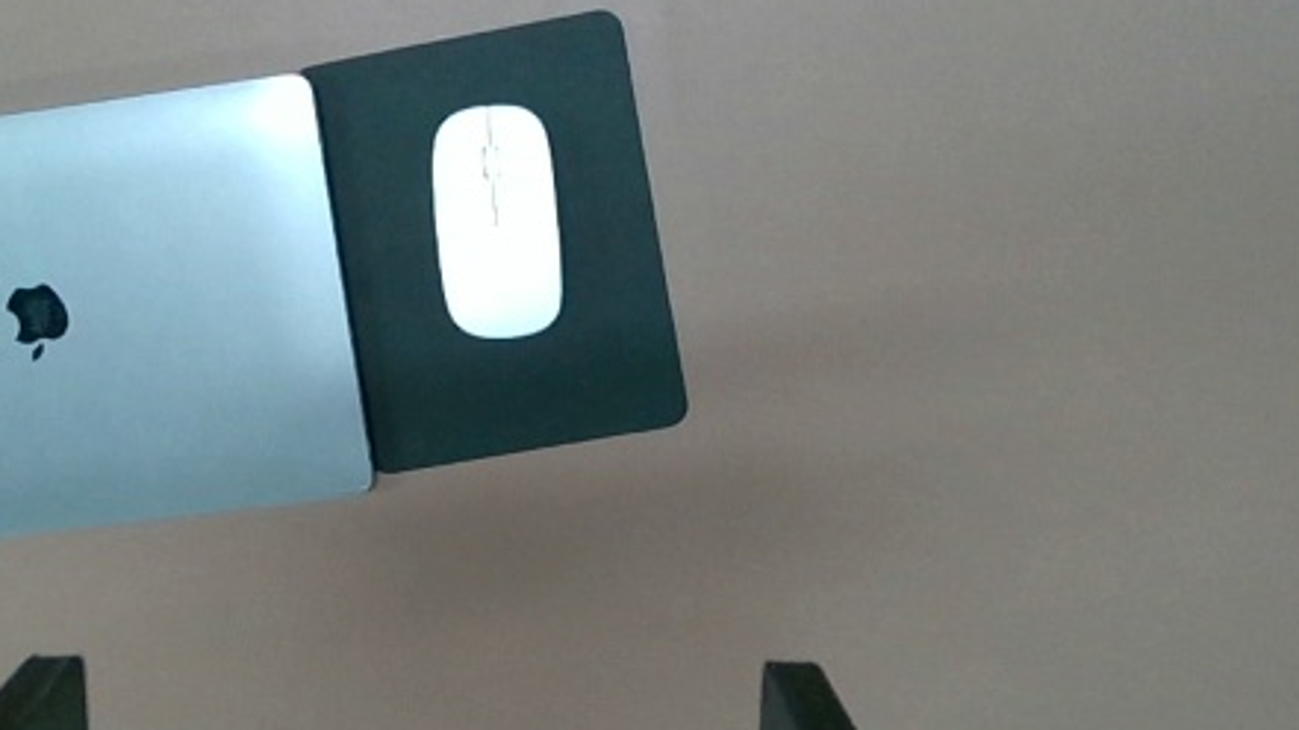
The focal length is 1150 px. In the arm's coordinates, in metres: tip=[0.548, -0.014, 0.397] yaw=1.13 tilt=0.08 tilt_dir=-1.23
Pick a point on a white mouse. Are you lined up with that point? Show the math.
White mouse: pixel (502, 222)
Where the gripper would land: (527, 263)
Offset right in the image ≈ -0.012 m
Offset up in the image ≈ 0.020 m
Image right, in the arm's axes = (cos(yaw), sin(yaw)) = (cos(1.13), sin(1.13)) = (0.427, 0.904)
Image up, in the arm's axes = (-sin(yaw), cos(yaw)) = (-0.904, 0.427)
Move = offset right × image right + offset up × image up = -0.012 × (0.427, 0.904) + 0.020 × (-0.904, 0.427) = (-0.023, -0.002) m
New position = tip + move = (0.548, -0.014) + (-0.023, -0.002) = (0.525, -0.016) m
Length of the move = √((-0.023)² + (-0.002)²) = 0.023 m
Lined up (within 0.02 m)? 0.023 ≥ 0.02, so no
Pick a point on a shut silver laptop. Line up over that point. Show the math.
Shut silver laptop: pixel (51, 322)
Where the gripper would land: (527, 263)
Offset right in the image ≈ -0.234 m
Offset up in the image ≈ -0.025 m
Image right, in the arm's axes = (cos(yaw), sin(yaw)) = (cos(1.13), sin(1.13)) = (0.427, 0.904)
Image up, in the arm's axes = (-sin(yaw), cos(yaw)) = (-0.904, 0.427)
Move = offset right × image right + offset up × image up = -0.234 × (0.427, 0.904) + (-0.025) × (-0.904, 0.427) = (-0.077, -0.222) m
New position = tip + move = (0.548, -0.014) + (-0.077, -0.222) = (0.471, -0.236) m
Length of the move = √((-0.077)² + (-0.222)²) = 0.235 m
Lined up before moving (within 0.02 m)? 0.235 ≥ 0.02, so no
